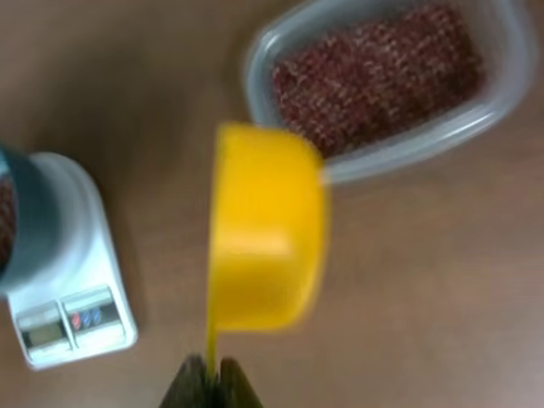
Where is the yellow scoop left-right relative to the gripper fingers, and how far?
=> Right: 13 millimetres
How big is the gap between the gripper tips and the scale @ x=71, y=310?
A. 682 millimetres B. 202 millimetres C. 110 millimetres D. 371 millimetres
=> D
How far must I push the gripper forward so the fingertips line up with the yellow scoop?
A. 13 millimetres B. 26 millimetres
=> B
